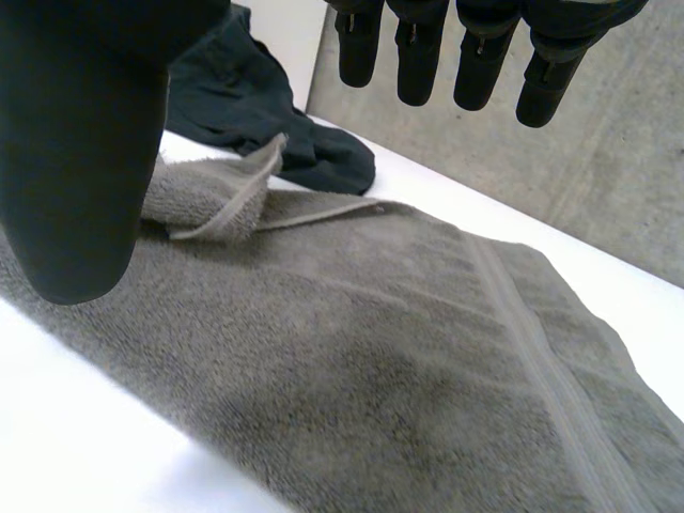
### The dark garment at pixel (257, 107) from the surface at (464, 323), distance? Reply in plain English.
Just about 42.6 cm.

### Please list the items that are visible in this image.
Towel, dark cloth item, white surface, black gripper fingers

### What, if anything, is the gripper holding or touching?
Nothing that can be seen

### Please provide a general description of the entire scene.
A grey towel is spread across a white surface, with one part of it folded over. A dark, crumpled cloth item lies behind it, and a plain grey surface is visible beyond the white one. Black robotic fingers extend into the view from the top and the left.

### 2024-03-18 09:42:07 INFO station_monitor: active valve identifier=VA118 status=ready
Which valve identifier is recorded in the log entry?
The recorded valve identifier is VA118.

